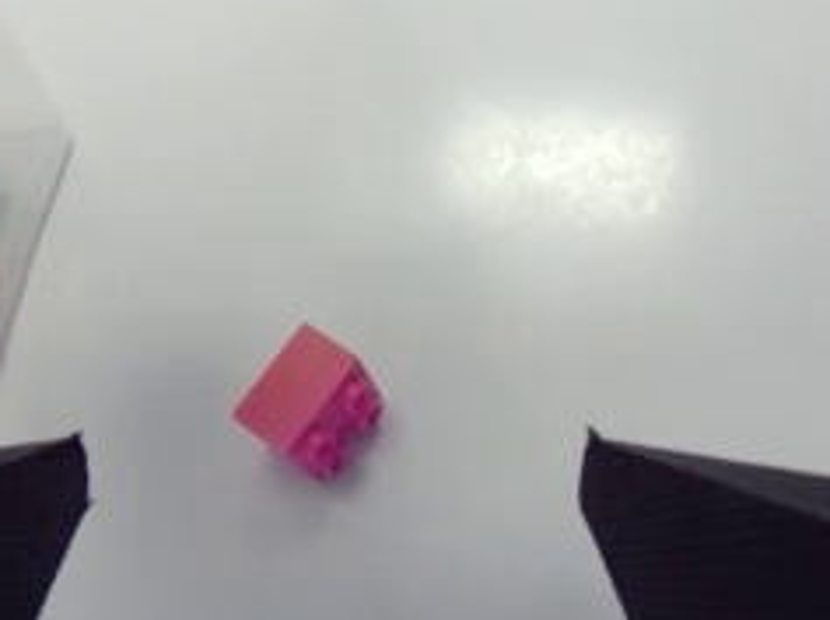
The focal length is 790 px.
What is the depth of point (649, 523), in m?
0.09
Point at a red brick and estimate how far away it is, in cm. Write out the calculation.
Position in the image: (313, 404)
Edge pixels: (278, 452), (353, 355)
Apparent span = √((353 - 278)² + (452 - 355)²) = 123 px
Physical span ≈ 3.1 cm
Distance from the camera = focal length · physical span / apparent span = 790 · 3.1 / 123 = 19.9 cm
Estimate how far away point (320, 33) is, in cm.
30.2
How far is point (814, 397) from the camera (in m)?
0.19
